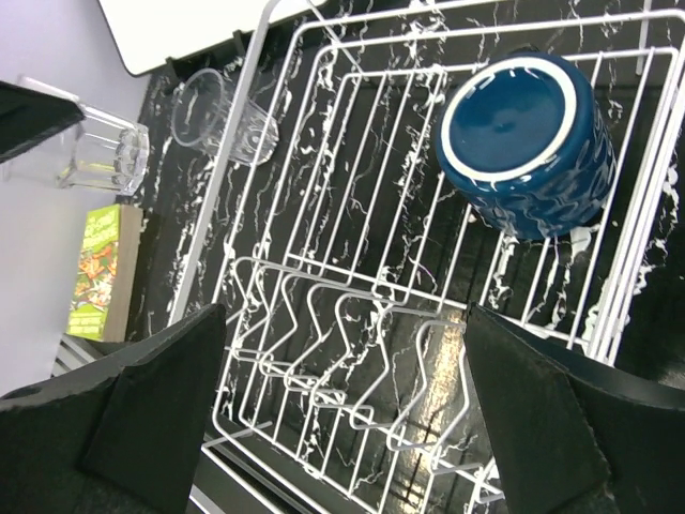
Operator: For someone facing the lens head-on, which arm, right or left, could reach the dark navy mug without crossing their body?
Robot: left
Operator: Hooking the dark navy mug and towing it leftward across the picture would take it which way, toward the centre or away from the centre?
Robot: toward the centre
